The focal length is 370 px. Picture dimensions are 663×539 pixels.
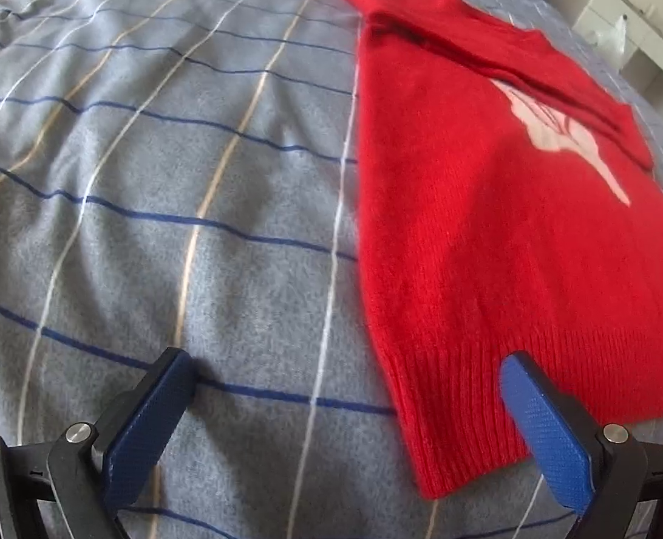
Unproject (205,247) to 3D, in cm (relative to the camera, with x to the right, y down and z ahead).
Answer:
(-4.2, -0.7, 11.9)

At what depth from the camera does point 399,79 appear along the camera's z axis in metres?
0.19

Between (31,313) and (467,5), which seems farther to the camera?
(467,5)

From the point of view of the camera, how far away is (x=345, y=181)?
0.493 ft

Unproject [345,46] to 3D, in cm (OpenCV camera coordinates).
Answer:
(0.8, -14.8, 21.8)

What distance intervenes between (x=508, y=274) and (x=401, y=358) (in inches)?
2.27

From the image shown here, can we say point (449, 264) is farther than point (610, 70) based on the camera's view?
No

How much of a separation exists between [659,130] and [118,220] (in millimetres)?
659

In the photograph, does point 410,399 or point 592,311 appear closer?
point 410,399

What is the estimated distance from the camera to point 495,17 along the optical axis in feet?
1.28

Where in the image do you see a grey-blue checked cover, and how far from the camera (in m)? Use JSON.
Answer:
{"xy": [110, 148], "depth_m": 0.128}

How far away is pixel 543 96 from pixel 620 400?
0.26m

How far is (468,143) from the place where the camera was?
0.557 feet

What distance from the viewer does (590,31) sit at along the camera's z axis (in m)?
1.10

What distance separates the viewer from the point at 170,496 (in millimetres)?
87

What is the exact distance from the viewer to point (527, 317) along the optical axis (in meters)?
0.13

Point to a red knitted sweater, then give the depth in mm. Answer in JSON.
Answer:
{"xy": [503, 220], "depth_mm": 147}

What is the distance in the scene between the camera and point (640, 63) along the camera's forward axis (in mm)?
1477

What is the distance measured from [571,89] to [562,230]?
0.826 feet
